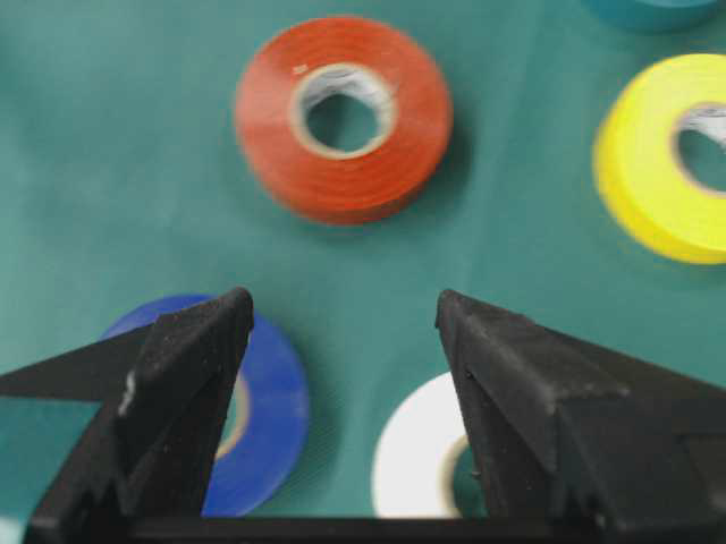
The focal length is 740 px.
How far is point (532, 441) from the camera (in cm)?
9.7
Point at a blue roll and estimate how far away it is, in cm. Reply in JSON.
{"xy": [653, 22], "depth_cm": 27.8}
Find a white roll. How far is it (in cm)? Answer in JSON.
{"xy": [422, 442], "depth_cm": 23.1}
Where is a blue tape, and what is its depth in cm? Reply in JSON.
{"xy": [261, 459], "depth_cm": 23.0}
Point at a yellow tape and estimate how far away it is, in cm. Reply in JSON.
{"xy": [666, 210], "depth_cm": 24.9}
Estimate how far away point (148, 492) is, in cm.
11.8
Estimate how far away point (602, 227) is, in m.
0.268
